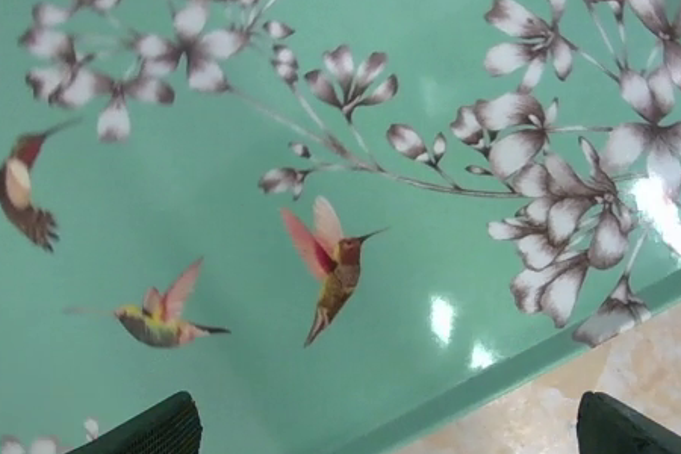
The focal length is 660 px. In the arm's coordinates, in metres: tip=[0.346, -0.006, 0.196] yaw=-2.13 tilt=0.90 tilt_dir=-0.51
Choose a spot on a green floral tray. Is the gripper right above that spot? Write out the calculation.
Green floral tray: at (214, 129)
Spot straight below the gripper: (408, 376)
Gap right in the picture ≈ -0.097 m
Gap up in the picture ≈ 0.122 m
Picture right, in the arm's axes = (cos(yaw), sin(yaw)) = (cos(-2.13), sin(-2.13)) = (-0.531, -0.848)
Picture up, in the arm's axes = (-sin(yaw), cos(yaw)) = (0.848, -0.531)
Move = gap right × picture right + gap up × picture up = -0.097 × (-0.531, -0.848) + 0.122 × (0.848, -0.531) = (0.155, 0.017) m
New position = tip + move = (0.346, -0.006) + (0.155, 0.017) = (0.501, 0.011) m
Length of the move = √(0.155² + 0.017²) = 0.156 m
Lined up (within 0.02 m)? 0.156 ≥ 0.02, so no
